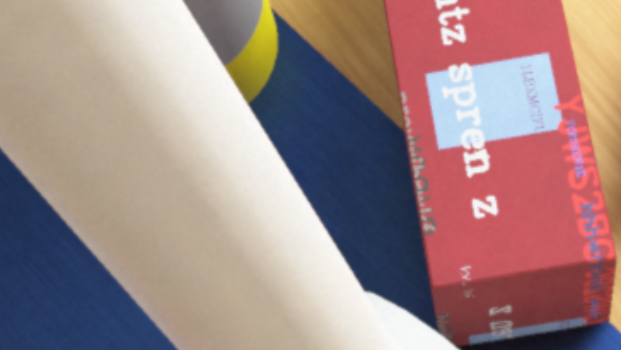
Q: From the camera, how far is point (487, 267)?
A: 58.7 centimetres
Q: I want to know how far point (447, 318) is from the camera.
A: 61.9 centimetres
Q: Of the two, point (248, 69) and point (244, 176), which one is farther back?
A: Point (248, 69)
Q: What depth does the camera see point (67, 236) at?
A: 69.0 centimetres
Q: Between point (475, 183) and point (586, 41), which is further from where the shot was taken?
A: Point (586, 41)
